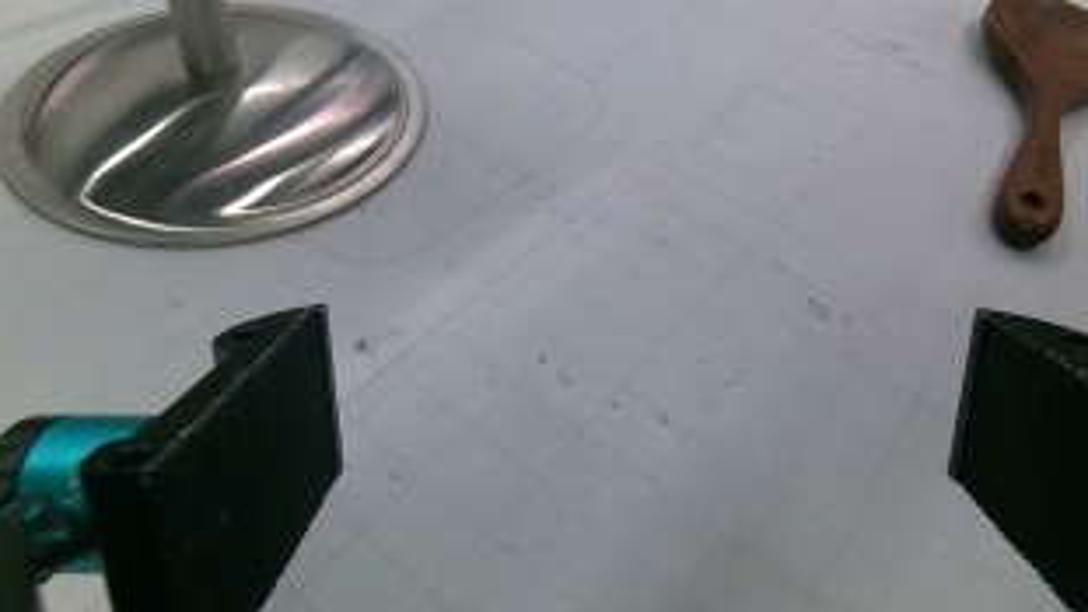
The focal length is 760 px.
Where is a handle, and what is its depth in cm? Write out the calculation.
Position in the image: (1030, 187)
Edges: (1005, 173), (1061, 173)
Apparent span = 1061 − 1005 = 56 px
Physical span ≈ 2.3 cm
Distance from the camera = focal length × physical span ÷ apparent span = 760 × 2.3 ÷ 56 = 31.2 cm
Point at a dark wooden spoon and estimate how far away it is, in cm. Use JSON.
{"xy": [1061, 54], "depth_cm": 36.5}
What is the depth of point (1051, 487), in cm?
8.2
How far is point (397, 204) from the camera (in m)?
0.260
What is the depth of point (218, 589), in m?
0.070
